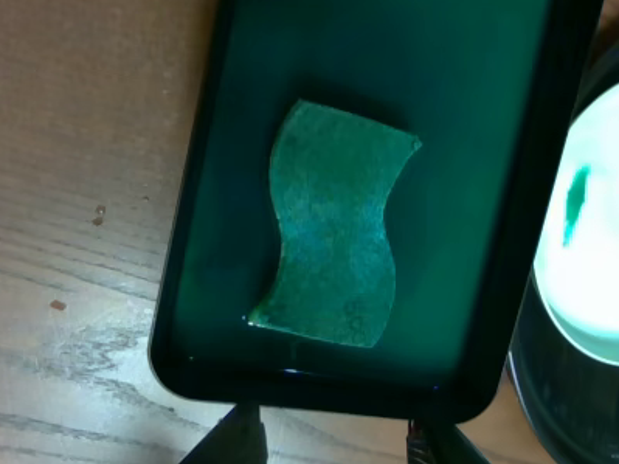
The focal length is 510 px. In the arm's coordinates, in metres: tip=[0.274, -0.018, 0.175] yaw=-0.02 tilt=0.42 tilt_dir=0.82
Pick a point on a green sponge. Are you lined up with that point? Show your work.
Green sponge: at (342, 155)
Where the gripper would land: (238, 265)
Gap right in the image ≈ 0.049 m
Gap up in the image ≈ 0.057 m
Image right, in the arm's axes = (cos(yaw), sin(yaw)) = (cos(-0.02), sin(-0.02)) = (1.000, -0.020)
Image up, in the arm's axes = (-sin(yaw), cos(yaw)) = (0.020, 1.000)
Move = gap right × image right + gap up × image up = 0.049 × (1.000, -0.020) + 0.057 × (0.020, 1.000) = (0.050, 0.056) m
Goal = tip + move = (0.274, -0.018) + (0.050, 0.056) = (0.324, 0.038) m
Length of the move = √(0.050² + 0.056²) = 0.075 m
Lined up (within 0.02 m)? 0.075 ≥ 0.02, so no
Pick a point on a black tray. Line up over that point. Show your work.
Black tray: at (376, 42)
Where the gripper would land: (238, 265)
Gap right in the image ≈ 0.076 m
Gap up in the image ≈ 0.119 m
Image right, in the arm's axes = (cos(yaw), sin(yaw)) = (cos(-0.02), sin(-0.02)) = (1.000, -0.020)
Image up, in the arm's axes = (-sin(yaw), cos(yaw)) = (0.020, 1.000)
Move = gap right × image right + gap up × image up = 0.076 × (1.000, -0.020) + 0.119 × (0.020, 1.000) = (0.078, 0.117) m
Goal = tip + move = (0.274, -0.018) + (0.078, 0.117) = (0.352, 0.099) m
Length of the move = √(0.078² + 0.117²) = 0.141 m
Already lined up (within 0.02 m)? 0.141 ≥ 0.02, so no
